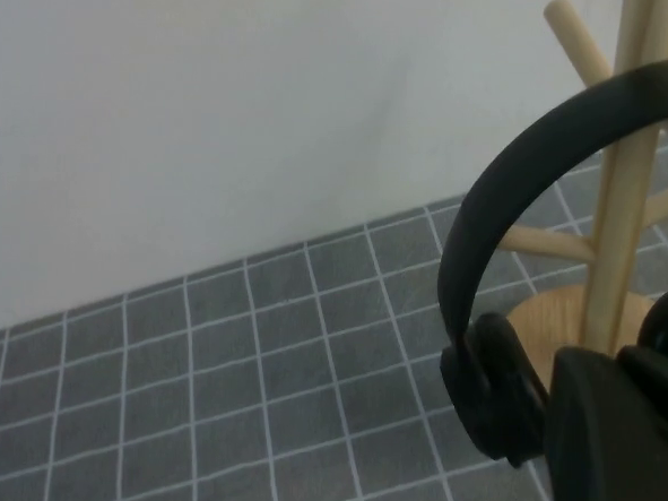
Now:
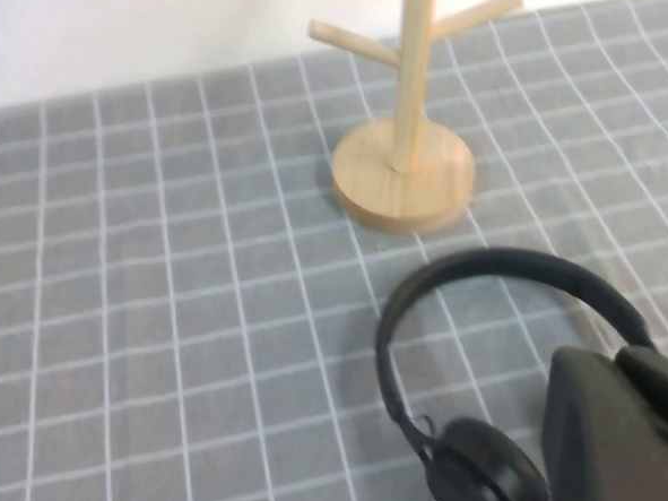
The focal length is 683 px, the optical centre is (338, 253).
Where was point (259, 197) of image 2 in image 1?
[393, 417]
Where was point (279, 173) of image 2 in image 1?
[415, 374]
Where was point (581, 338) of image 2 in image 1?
out of view
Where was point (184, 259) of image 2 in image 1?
out of view
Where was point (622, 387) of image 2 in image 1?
on the gripper
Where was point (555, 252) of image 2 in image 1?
out of view
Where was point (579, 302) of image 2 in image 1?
out of view
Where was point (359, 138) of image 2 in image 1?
[524, 324]
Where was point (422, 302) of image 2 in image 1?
out of view
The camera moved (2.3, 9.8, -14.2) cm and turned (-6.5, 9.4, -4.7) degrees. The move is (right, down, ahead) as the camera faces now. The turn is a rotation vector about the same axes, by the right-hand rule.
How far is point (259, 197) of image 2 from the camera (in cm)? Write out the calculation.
Same point in image 1: (393, 417)
Lens distortion: small
Without the rotation = (393, 417) rotated by (6.5, -9.4, 4.7) degrees = (270, 336)
Parallax in y = 336 - 197 = 139 px
Pixels from centre = 336 - 253 = 83 px
Depth = (focal length * move down - pixels from centre * move ahead) / parallax = (683 * 9.8 - 83 * (-14.2)) / 139 = (6693.4 - (-1178.6)) / 139 = 7872 / 139 = 56.6 cm
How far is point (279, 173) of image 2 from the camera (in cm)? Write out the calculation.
Same point in image 1: (415, 374)
Lens distortion: small
Without the rotation = (415, 374) rotated by (6.5, -9.4, 4.7) degrees = (295, 296)
Parallax in y = 296 - 173 = 123 px
Pixels from centre = 296 - 253 = 43 px
Depth = (focal length * move down - pixels from centre * move ahead) / parallax = (683 * 9.8 - 43 * (-14.2)) / 123 = (6693.4 - (-610.6)) / 123 = 7304 / 123 = 59.4 cm
